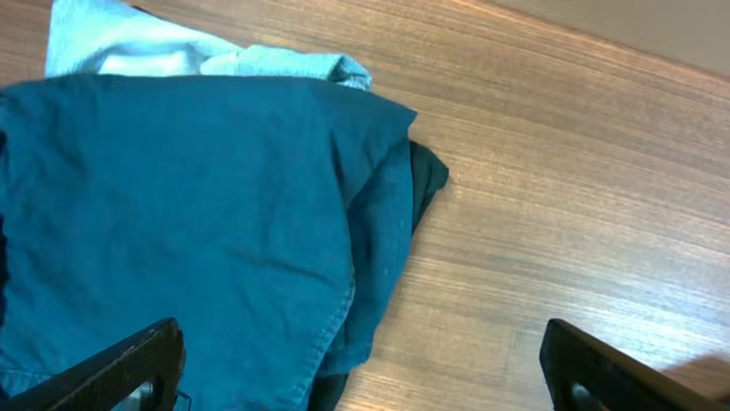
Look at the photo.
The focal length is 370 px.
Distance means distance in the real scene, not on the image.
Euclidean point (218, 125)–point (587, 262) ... 320 mm
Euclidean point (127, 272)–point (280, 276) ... 92 mm
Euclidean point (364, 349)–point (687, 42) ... 384 mm
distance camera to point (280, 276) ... 217 mm
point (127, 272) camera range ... 219 mm
